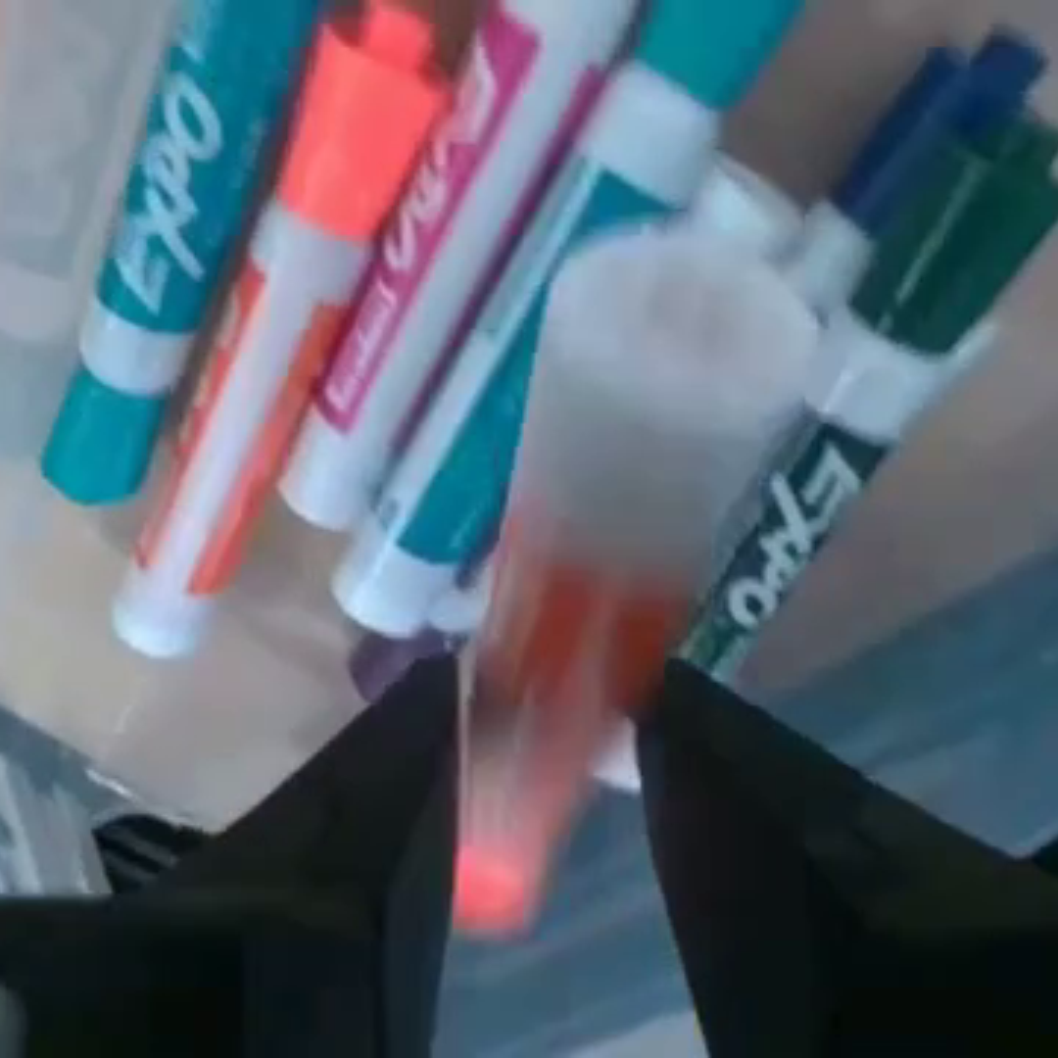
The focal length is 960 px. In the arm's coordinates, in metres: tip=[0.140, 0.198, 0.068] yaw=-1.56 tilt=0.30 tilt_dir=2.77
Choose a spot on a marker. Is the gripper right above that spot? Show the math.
Marker: at (374, 92)
Where the gripper would land: (568, 687)
Offset right in the image ≈ -0.030 m
Offset up in the image ≈ 0.052 m
Image right, in the arm's axes = (cos(yaw), sin(yaw)) = (cos(-1.56), sin(-1.56)) = (0.011, -1.000)
Image up, in the arm's axes = (-sin(yaw), cos(yaw)) = (1.000, 0.011)
Move = offset right × image right + offset up × image up = -0.030 × (0.011, -1.000) + 0.052 × (1.000, 0.011) = (0.052, 0.031) m
Target = tip + move = (0.140, 0.198) + (0.052, 0.031) = (0.192, 0.229) m
Distance to move = √(0.052² + 0.031²) = 0.061 m
Lined up (within 0.02 m)? 0.061 ≥ 0.02, so no
